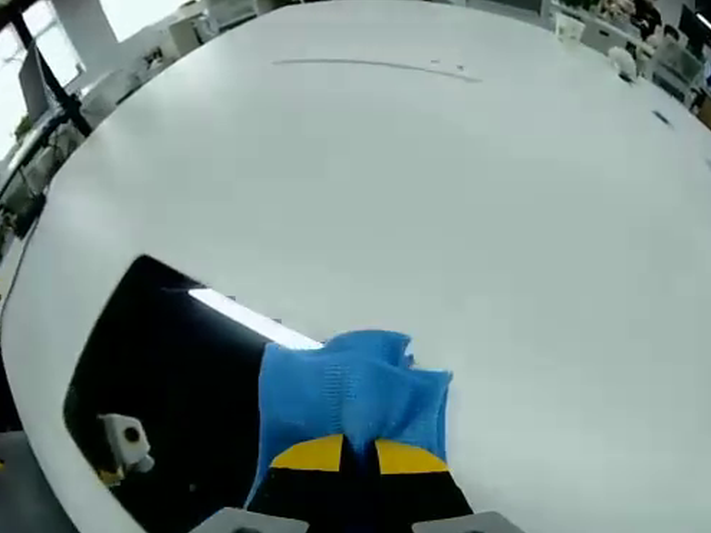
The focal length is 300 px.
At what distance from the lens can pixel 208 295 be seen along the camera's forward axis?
0.17 meters

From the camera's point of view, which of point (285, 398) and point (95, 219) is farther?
point (95, 219)

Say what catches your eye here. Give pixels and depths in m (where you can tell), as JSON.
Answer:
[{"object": "blue cloth", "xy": [348, 391], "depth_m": 0.108}, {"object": "mirror", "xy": [164, 391]}]

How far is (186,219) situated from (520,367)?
0.25 metres

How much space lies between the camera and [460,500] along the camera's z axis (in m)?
0.06

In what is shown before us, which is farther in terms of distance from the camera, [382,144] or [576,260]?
[382,144]

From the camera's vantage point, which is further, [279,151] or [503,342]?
[279,151]

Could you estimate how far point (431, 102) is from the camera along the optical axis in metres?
0.26

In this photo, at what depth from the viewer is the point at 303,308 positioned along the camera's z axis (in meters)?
0.16

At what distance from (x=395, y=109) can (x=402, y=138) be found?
50 mm

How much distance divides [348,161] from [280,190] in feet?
0.18

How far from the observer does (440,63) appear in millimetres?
320

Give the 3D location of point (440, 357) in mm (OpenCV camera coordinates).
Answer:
(43, 45, 143)

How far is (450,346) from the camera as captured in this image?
14.5 centimetres

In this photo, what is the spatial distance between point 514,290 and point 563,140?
19.5 centimetres

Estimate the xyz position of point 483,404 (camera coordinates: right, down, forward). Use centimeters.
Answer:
(6.3, 6.6, 12.8)

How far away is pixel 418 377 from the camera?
0.11 m

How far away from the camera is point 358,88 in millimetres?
289
